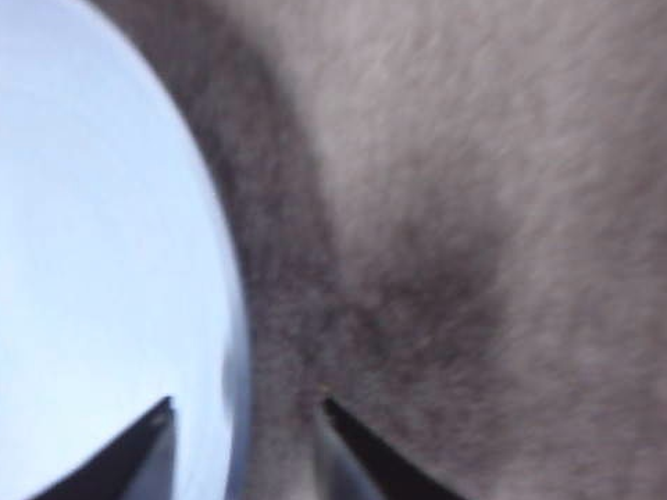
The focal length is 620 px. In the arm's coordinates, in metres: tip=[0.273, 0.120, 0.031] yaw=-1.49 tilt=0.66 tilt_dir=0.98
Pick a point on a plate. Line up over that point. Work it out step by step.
Plate: at (17, 272)
Where the gripper would land: (302, 422)
Offset right in the picture ≈ -0.088 m
Offset up in the picture ≈ 0.034 m
Picture right, in the arm's axes = (cos(yaw), sin(yaw)) = (cos(-1.49), sin(-1.49)) = (0.081, -0.997)
Picture up, in the arm's axes = (-sin(yaw), cos(yaw)) = (0.997, 0.081)
Move = offset right × picture right + offset up × picture up = -0.088 × (0.081, -0.997) + 0.034 × (0.997, 0.081) = (0.027, 0.090) m
New position = tip + move = (0.273, 0.120) + (0.027, 0.090) = (0.300, 0.210) m
Length of the move = √(0.027² + 0.090²) = 0.094 m
Lined up before the move (within 0.02 m)? 0.094 ≥ 0.02, so no
